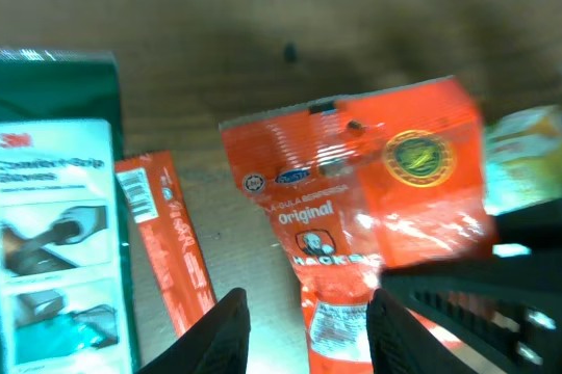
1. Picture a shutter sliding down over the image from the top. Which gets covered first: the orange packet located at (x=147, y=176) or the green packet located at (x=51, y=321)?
the orange packet
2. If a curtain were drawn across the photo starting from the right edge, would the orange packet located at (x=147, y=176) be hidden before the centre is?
no
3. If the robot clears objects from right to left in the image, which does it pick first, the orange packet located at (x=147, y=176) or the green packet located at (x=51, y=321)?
the orange packet
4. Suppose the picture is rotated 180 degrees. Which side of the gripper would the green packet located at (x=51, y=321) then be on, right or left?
right
